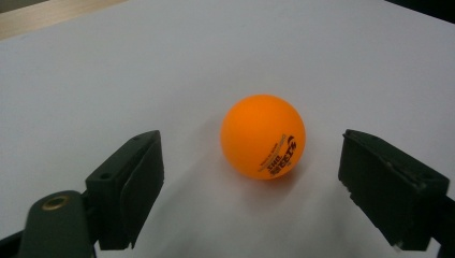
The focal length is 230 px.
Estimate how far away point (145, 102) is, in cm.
15.0
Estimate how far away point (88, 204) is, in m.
0.062
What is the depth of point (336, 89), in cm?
16.4
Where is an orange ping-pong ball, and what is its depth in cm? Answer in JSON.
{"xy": [263, 135], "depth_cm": 9.4}
